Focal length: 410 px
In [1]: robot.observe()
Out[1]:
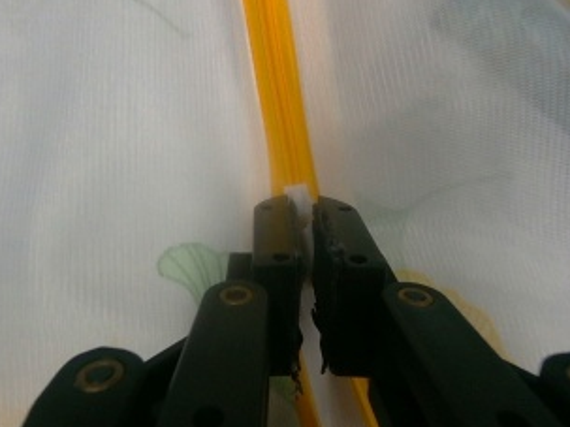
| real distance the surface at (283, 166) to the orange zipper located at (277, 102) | 0.6 inches |
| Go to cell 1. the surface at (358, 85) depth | 5.0 inches |
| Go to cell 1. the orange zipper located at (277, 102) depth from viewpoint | 4.0 inches |
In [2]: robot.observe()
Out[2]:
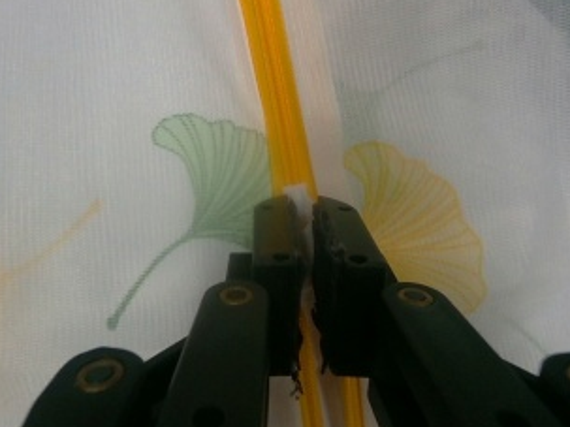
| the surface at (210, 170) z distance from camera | 3.8 inches |
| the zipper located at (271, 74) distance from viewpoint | 4.6 inches |
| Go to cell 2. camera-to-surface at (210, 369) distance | 2.2 inches |
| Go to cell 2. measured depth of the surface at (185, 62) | 4.6 inches |
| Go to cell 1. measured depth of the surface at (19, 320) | 4.3 inches |
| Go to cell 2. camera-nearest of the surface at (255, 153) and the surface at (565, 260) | The surface at (255, 153) |
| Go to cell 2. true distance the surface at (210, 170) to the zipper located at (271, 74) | 1.5 inches |
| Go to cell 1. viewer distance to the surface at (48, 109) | 4.4 inches |
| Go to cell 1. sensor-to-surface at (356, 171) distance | 4.5 inches |
